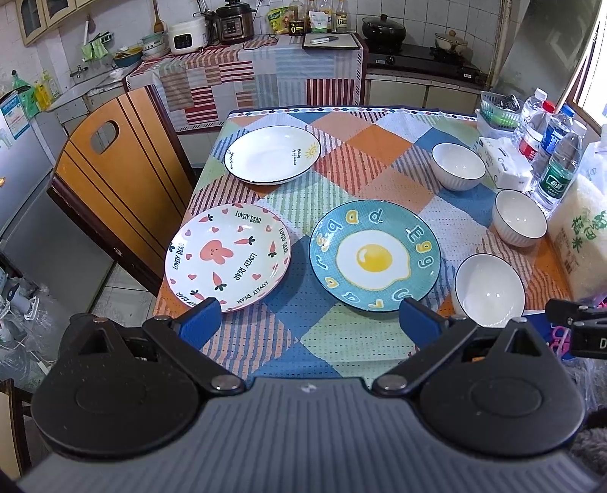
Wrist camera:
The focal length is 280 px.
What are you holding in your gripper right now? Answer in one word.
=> Nothing
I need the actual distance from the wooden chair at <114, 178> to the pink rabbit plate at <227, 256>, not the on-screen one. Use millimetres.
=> Approximately 361mm.
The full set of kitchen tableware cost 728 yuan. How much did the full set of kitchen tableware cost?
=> The full set of kitchen tableware cost 728 yuan.
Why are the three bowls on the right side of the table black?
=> The three bowls on the right side of the table are white, not black.
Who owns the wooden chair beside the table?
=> I can't tell from the photo who owns the chair.
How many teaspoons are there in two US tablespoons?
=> Six teaspoons
